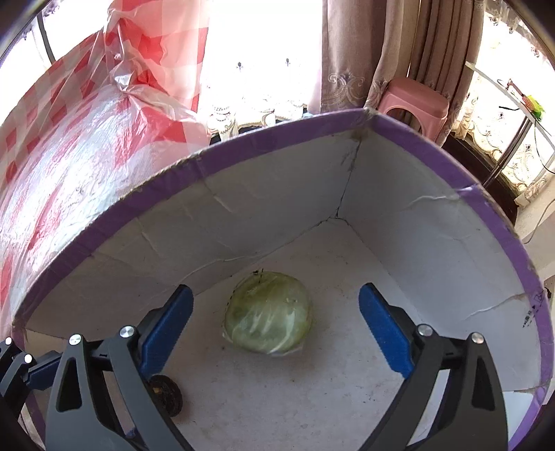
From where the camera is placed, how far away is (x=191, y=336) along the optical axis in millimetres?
154

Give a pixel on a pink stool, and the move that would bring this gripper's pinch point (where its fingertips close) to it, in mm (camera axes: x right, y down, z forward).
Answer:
[413,101], offset (528, -530, 464)

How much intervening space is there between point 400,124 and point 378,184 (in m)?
0.050

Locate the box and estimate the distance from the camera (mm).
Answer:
(278, 128), 98 mm

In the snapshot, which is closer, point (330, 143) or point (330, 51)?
point (330, 143)

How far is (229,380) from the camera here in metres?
0.136

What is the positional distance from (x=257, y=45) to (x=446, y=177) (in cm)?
87.8

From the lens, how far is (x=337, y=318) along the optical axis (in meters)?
0.158

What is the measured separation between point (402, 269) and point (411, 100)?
0.808 meters

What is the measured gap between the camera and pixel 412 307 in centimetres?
15.3

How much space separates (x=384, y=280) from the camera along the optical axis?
16.8cm

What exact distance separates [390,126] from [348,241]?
0.372 feet

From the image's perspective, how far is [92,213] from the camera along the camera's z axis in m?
0.085

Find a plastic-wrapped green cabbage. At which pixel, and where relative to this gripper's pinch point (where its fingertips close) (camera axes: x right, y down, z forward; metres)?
[267,312], offset (-0.007, 0.018, 0.002)

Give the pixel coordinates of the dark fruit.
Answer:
[166, 392]

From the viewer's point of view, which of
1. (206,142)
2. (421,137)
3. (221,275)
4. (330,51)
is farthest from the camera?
(330,51)

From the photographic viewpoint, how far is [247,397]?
12.9 cm

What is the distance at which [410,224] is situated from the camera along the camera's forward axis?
12.9cm

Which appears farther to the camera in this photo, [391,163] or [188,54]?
[188,54]

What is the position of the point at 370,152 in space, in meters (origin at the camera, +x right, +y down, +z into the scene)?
(0.061, -0.049, 0.123)

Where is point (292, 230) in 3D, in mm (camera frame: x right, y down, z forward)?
(14, 2, 183)
